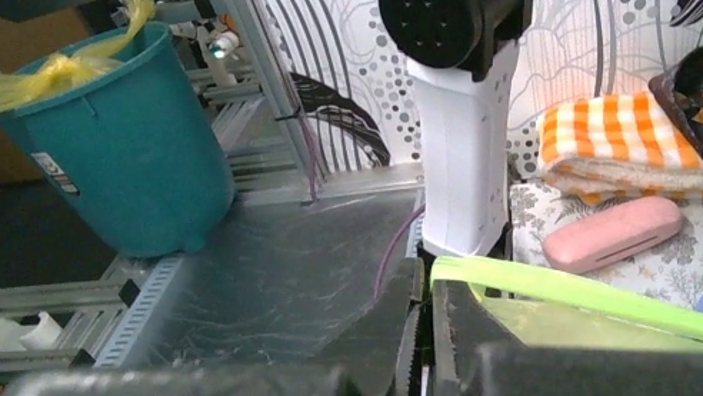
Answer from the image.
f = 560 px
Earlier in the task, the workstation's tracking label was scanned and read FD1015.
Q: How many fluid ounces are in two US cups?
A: There are 16 US fluid ounces in two US cups.
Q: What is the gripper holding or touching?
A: A translucent item with a yellow-green edge
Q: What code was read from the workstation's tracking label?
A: The tracking label read FD1015.
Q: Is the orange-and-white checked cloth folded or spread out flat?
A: The checked cloth is folded.
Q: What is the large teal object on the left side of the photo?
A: It is a plastic bucket or bin.
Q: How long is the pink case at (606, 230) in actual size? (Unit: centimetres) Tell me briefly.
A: Estimated 16.5 cm.
